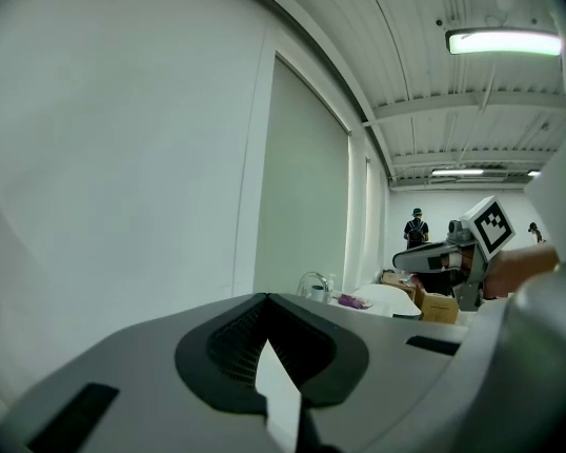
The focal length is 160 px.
<question>What is the distance between the camera and the point at column 251, row 228? A rough figure will do. Spell it out.</question>
<answer>Fifty-nine centimetres</answer>
<question>Which one is less deep in the scene, the point at column 384, row 174 or the point at column 358, row 211?</question>
<answer>The point at column 358, row 211</answer>
<question>Range to the point at column 185, row 302? A rough figure will do. Spell it out.</question>
<answer>Forty-one centimetres</answer>
<question>The point at column 359, row 185 is how far from the camera? A rough figure will do. Spell it out.</question>
<answer>One hundred eighty-three centimetres</answer>
<question>Determine whether the point at column 168, row 172 or the point at column 397, row 243 is closer to the camera.</question>
<answer>The point at column 168, row 172</answer>
